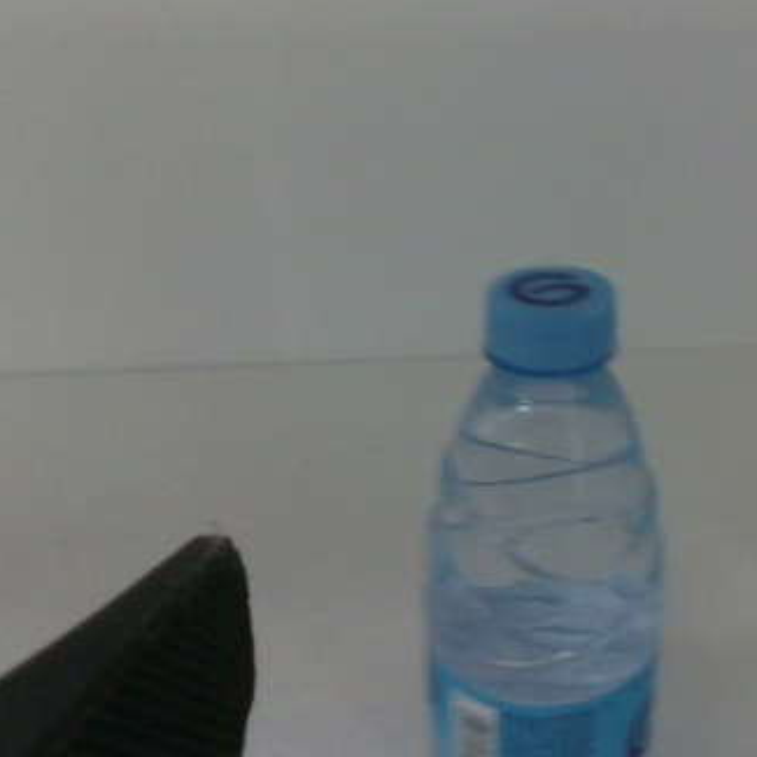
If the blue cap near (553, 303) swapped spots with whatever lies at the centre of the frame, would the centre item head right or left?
Right
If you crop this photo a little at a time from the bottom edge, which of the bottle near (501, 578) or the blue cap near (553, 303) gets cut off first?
The bottle
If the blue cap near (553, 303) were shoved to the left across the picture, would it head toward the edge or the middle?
The middle
